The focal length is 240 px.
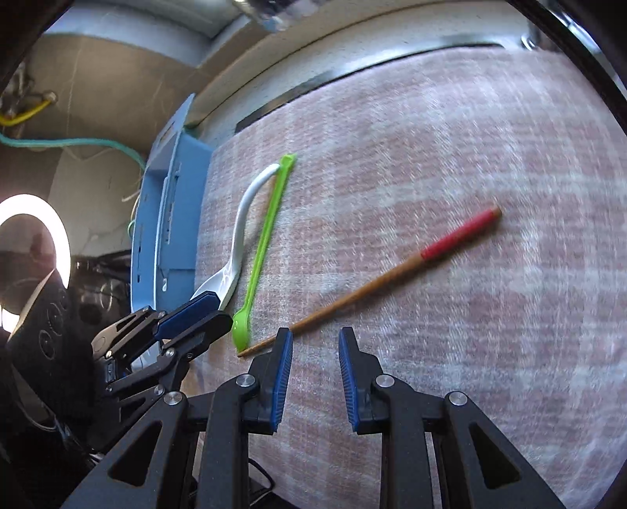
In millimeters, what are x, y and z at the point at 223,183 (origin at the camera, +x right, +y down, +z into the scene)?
(-97, -94, 232)

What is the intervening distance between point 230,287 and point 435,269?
0.164m

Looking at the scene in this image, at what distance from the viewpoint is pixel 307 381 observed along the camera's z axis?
155 mm

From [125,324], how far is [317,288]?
0.175 meters

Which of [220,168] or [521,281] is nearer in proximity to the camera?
[521,281]

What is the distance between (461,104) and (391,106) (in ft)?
0.153

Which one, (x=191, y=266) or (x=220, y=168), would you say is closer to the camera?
(x=220, y=168)

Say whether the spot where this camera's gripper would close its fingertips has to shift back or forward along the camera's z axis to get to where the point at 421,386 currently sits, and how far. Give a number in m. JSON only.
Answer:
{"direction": "back", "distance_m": 0.022}

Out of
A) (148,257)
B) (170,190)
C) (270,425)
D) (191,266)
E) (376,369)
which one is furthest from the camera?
(148,257)

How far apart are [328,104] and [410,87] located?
65mm

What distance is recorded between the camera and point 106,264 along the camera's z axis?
38.5cm

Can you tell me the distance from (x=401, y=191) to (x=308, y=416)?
16.0cm

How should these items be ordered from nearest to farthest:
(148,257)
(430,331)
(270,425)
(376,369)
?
1. (270,425)
2. (376,369)
3. (430,331)
4. (148,257)

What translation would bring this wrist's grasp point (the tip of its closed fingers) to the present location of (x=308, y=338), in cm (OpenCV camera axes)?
(-0.6, 0.8, 2.7)

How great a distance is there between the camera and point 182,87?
0.945ft

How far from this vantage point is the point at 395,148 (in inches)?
4.83

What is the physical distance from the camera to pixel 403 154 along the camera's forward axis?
4.71 inches

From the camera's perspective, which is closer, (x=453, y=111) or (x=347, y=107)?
(x=453, y=111)

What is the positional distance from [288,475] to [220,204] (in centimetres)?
27.8

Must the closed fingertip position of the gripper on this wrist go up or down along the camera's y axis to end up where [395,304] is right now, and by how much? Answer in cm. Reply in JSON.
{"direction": "up", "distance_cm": 1.9}

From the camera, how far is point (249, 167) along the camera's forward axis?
20.6cm

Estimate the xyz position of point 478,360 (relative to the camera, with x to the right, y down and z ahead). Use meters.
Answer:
(0.078, 0.042, 0.091)

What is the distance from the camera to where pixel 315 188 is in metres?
0.158

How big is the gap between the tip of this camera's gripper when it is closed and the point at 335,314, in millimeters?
21

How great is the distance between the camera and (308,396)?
6.05 inches

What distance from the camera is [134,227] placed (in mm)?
324

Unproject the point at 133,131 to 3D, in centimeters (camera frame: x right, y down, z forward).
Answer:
(-42.3, -32.8, 37.4)
